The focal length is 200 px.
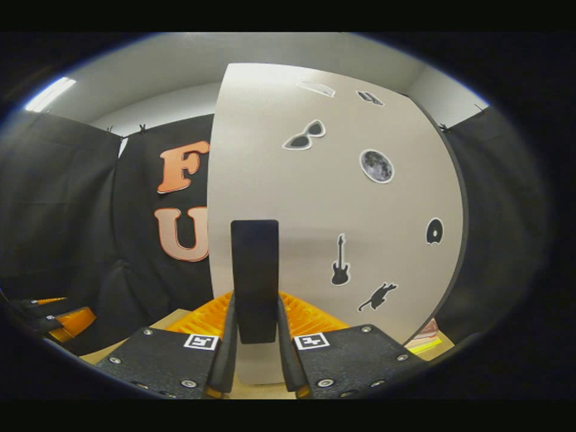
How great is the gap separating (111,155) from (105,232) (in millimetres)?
392

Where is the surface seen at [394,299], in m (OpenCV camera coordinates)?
(0.142, 0.116, 0.196)

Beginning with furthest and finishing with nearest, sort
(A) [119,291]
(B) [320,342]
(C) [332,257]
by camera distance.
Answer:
(A) [119,291] → (C) [332,257] → (B) [320,342]

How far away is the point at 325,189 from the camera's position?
0.626ft

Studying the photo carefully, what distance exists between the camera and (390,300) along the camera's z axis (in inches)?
7.70

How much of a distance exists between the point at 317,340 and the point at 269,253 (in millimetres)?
72

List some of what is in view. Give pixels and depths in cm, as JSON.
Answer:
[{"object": "cat", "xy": [378, 297], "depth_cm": 19.5}, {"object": "guitar", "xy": [340, 269], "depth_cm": 18.8}, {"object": "flat pale grey cabinet door", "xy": [324, 204], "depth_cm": 18.9}, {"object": "round grey moon", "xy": [377, 166], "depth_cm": 20.5}]

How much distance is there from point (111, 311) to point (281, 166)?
861 mm

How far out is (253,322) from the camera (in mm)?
123

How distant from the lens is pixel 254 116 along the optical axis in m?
0.181

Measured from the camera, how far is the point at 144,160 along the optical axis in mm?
583

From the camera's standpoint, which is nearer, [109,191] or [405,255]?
[405,255]

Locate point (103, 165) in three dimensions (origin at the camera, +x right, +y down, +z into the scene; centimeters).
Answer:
(-76.5, -25.9, 50.0)

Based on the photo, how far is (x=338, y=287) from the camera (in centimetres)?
18.6

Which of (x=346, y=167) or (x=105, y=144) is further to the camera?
(x=105, y=144)

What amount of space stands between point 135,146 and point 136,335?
0.869 meters

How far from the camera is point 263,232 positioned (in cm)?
12.4

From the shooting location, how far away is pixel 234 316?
10.6 cm
